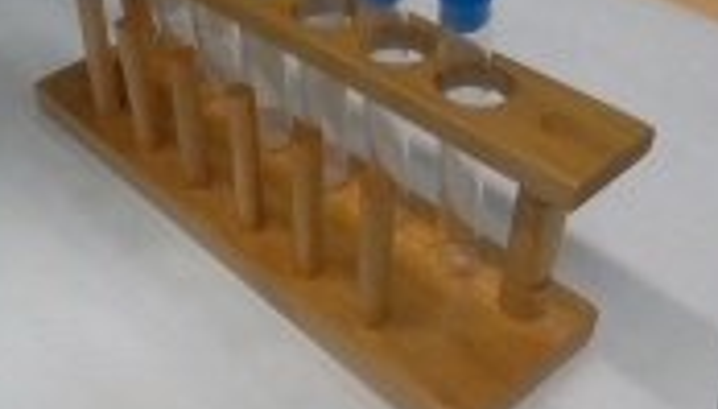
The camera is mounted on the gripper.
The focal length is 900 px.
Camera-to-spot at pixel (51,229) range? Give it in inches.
13.1 inches
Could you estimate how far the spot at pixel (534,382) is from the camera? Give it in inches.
11.2 inches
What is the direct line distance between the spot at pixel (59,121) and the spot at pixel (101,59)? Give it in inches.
1.8 inches
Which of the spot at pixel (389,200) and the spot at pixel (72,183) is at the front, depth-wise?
The spot at pixel (389,200)
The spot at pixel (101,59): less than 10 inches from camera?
No
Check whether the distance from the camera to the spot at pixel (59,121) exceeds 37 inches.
No
